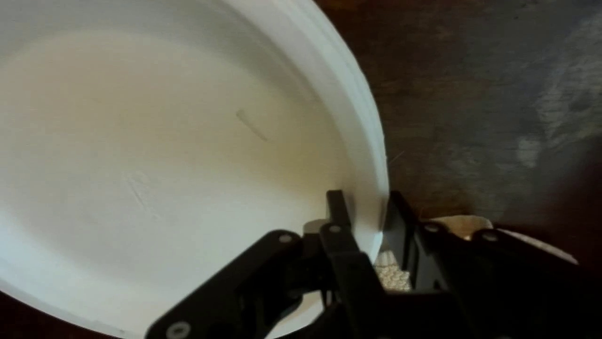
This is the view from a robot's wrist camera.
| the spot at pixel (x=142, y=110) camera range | 17 centimetres. |
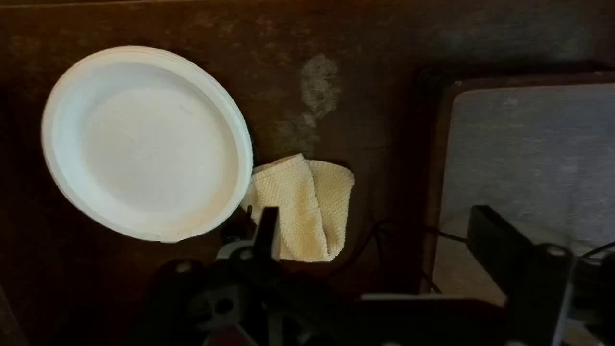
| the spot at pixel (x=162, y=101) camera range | 45 centimetres. |
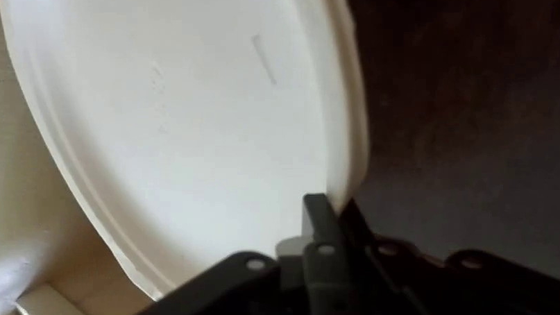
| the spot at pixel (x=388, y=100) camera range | 25 centimetres. |
